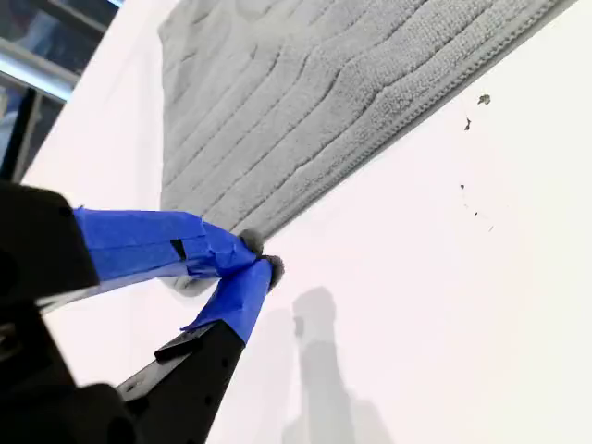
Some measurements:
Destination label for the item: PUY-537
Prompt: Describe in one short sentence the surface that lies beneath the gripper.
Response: It is a plain white surface with a few small dark specks on it.

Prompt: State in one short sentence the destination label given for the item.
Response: The destination label is PUY-537.

Prompt: Estimate depth: the spot at pixel (444,277).
Response: 12.1 cm

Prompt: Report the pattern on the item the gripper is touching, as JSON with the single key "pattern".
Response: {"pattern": "parallel ribbed lines"}

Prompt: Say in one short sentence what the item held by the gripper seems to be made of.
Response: It seems to be made of a soft, fuzzy fabric.

